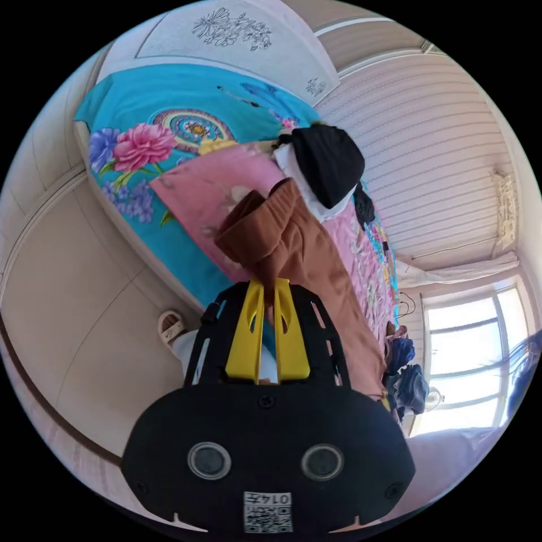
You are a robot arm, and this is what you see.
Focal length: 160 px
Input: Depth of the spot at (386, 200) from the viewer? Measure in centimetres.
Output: 163.7
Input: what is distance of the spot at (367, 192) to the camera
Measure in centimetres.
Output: 157.6
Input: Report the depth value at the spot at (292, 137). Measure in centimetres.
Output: 29.2
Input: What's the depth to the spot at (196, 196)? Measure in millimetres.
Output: 223
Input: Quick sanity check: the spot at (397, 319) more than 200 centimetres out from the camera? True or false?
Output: false
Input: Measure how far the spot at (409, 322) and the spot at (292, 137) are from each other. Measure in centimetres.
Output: 261.3
